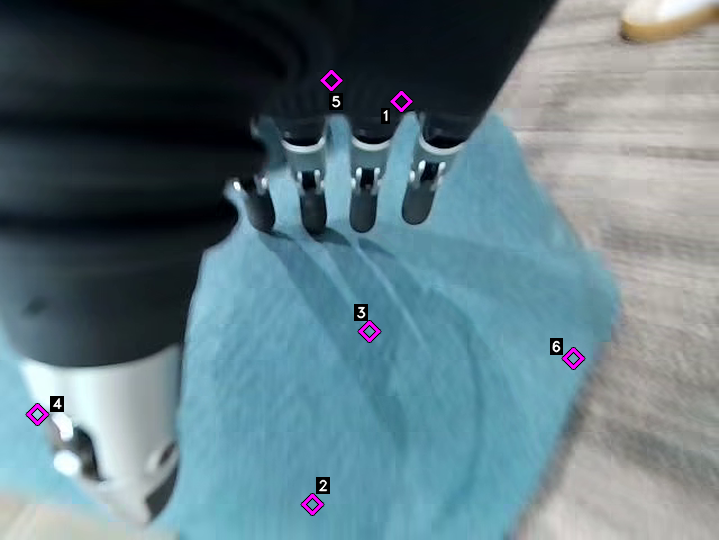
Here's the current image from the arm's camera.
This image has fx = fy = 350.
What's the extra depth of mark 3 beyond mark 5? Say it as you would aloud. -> twelve centimetres
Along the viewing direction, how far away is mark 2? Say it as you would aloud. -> sixteen centimetres
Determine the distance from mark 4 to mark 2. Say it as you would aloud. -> twelve centimetres
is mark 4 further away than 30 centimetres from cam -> no
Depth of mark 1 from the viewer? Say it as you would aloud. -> eight centimetres
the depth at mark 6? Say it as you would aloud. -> twenty-two centimetres
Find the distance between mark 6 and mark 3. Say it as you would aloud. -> thirteen centimetres
